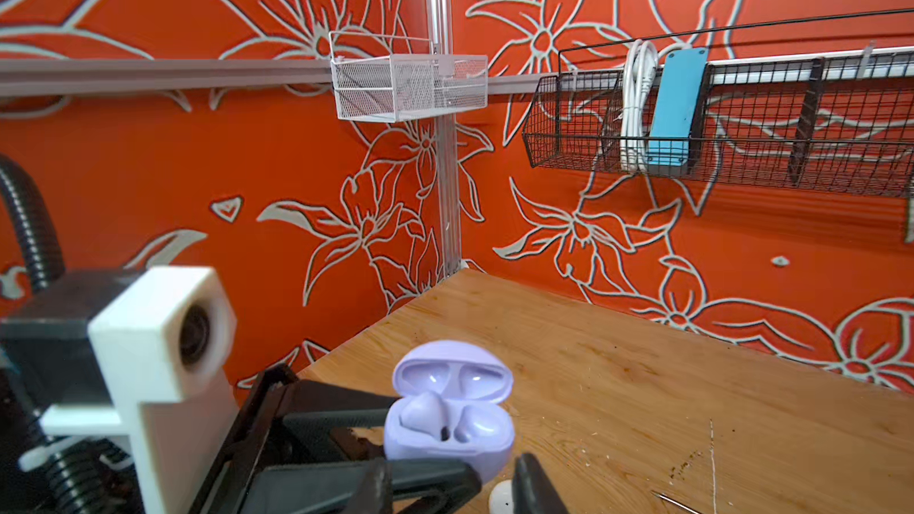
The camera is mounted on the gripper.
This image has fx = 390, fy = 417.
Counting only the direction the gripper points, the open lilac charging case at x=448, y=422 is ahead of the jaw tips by 4.0 centimetres.
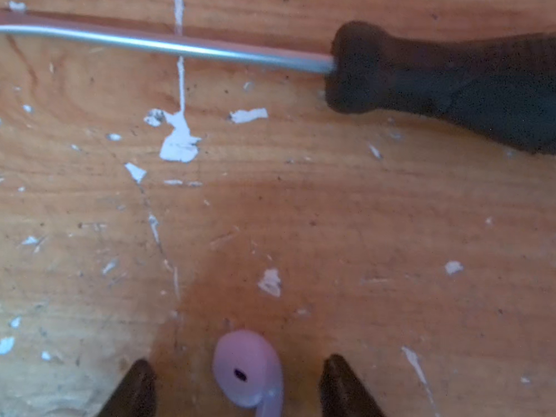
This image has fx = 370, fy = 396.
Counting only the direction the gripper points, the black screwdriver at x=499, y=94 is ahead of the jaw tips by 2.1 centimetres.
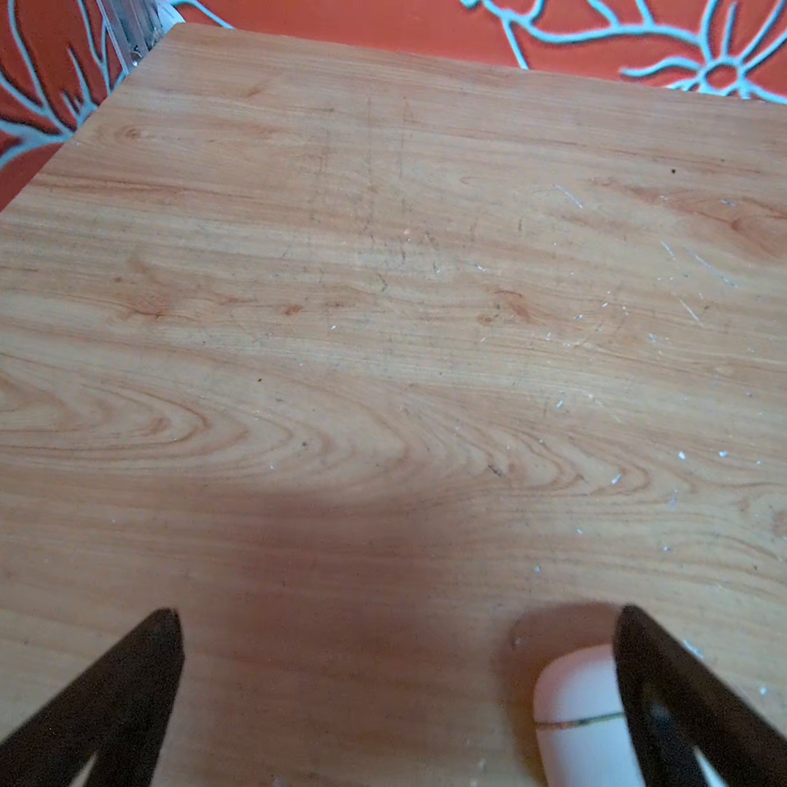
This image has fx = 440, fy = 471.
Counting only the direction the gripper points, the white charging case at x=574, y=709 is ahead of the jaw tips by 1.0 centimetres.
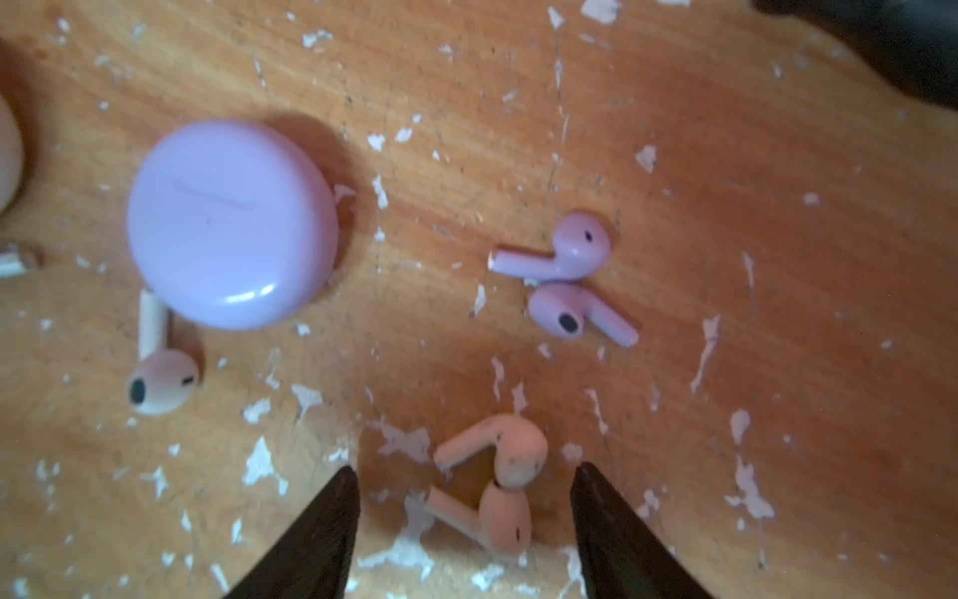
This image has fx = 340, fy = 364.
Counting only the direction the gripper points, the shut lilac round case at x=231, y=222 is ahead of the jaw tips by 1.6 centimetres.
